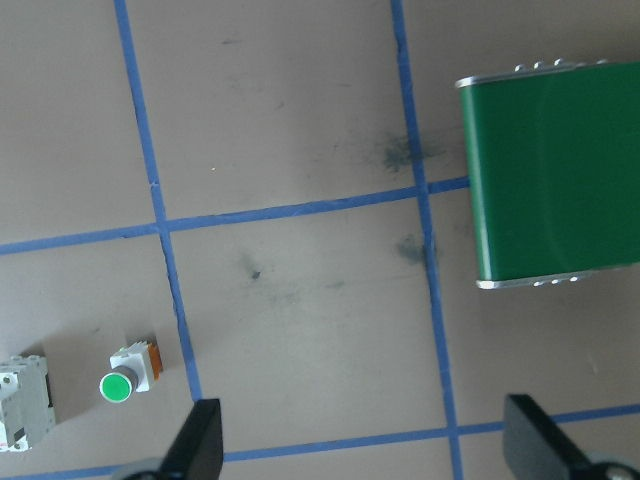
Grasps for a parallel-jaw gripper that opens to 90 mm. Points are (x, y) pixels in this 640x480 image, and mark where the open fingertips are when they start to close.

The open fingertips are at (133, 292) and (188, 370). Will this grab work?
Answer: No

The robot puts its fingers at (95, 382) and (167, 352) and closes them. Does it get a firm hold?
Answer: Yes

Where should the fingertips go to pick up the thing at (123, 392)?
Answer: [[92, 372], [170, 367]]

